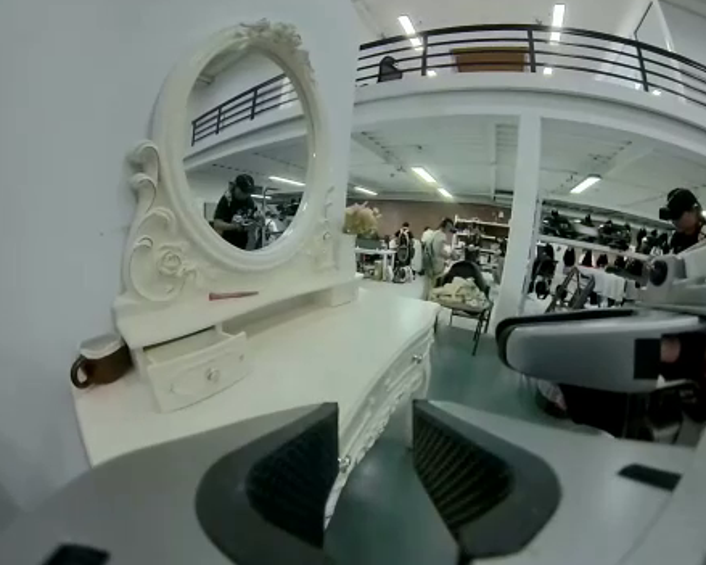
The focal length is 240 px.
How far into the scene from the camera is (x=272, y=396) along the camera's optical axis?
14.21 inches

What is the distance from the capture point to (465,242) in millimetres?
3959

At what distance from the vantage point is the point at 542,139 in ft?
7.188

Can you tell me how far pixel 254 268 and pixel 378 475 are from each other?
1009 mm

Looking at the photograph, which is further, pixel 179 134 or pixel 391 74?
pixel 391 74

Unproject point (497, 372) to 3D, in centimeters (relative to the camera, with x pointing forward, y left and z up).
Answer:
(172.1, -118.7, -75.0)

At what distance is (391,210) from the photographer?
4.724m

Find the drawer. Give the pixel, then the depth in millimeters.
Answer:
[206, 369], 336 millimeters

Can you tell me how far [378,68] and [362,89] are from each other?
0.562 metres

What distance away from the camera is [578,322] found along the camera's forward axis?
8.6 centimetres

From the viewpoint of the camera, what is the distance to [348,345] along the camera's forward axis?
1.800ft

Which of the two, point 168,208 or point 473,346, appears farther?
point 473,346

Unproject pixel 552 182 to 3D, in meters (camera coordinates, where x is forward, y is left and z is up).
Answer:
(3.324, -3.503, 1.823)

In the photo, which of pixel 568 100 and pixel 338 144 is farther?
pixel 568 100

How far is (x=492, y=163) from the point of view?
3343 mm

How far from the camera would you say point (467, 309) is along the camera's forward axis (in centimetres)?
194.9

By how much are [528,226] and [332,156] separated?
216.3 centimetres

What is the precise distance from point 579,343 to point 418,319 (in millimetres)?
669
